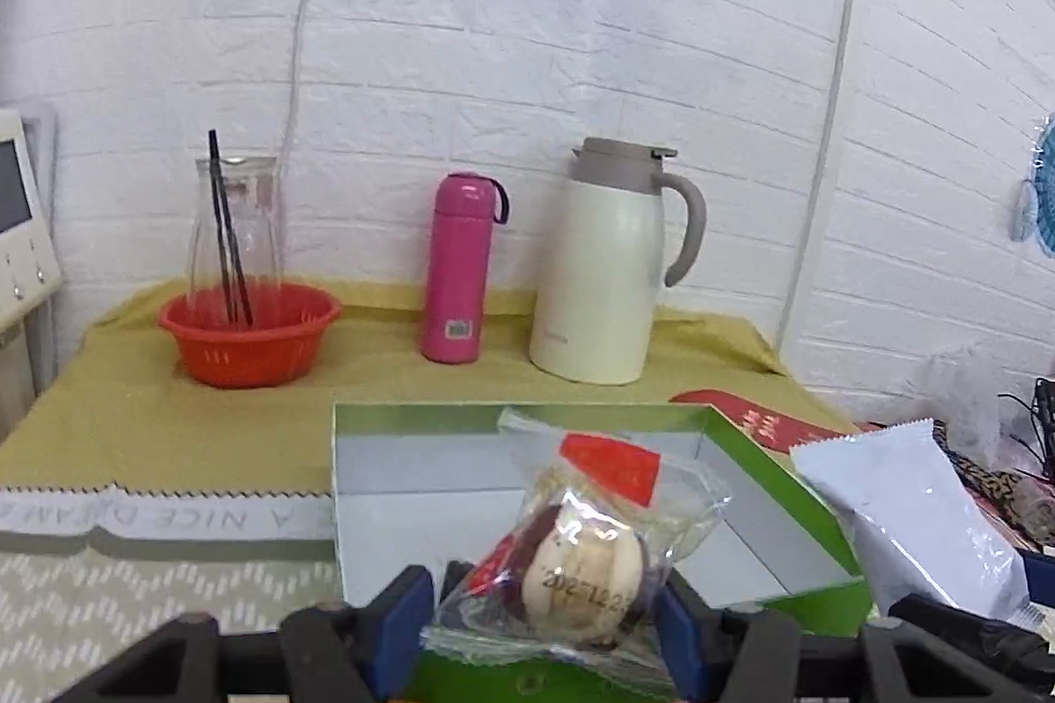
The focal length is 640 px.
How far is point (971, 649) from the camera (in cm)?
14.2
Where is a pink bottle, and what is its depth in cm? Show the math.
Location: (461, 228)
Opposite edges: (441, 362), (478, 175)
Apparent span = √((478 - 441)² + (362 - 175)²) = 191 px
True span ≈ 19.9 cm
Depth = focal length · true span / apparent span = 640 · 19.9 / 191 = 66.7 cm
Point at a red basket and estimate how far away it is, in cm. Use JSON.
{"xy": [267, 355], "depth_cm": 51.9}
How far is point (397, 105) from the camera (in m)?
0.606
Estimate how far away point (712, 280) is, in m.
0.803
